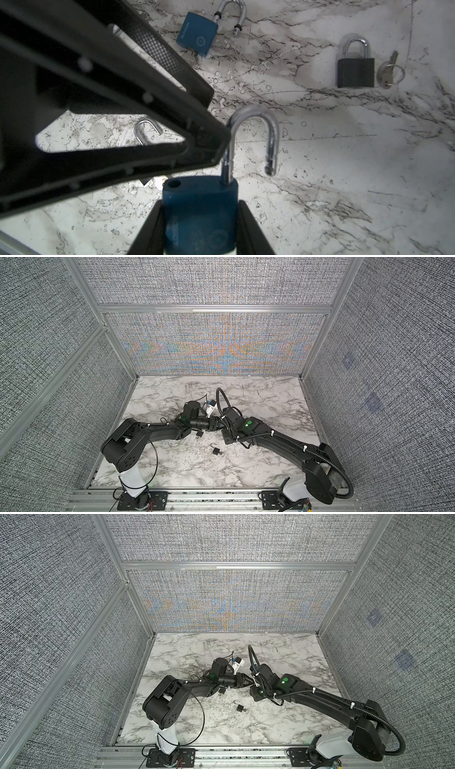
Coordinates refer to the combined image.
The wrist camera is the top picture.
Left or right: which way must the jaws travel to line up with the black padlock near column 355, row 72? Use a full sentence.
Relative to my fingers, the black padlock near column 355, row 72 is on my right.

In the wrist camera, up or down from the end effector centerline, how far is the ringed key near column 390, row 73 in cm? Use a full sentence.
To bring the jaws onto the ringed key near column 390, row 73 vertically in the wrist view, the gripper should travel 3.8 cm up.

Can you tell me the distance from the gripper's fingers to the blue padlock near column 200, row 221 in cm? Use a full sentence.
Distance from the claw tips to the blue padlock near column 200, row 221 is estimated at 1.6 cm.

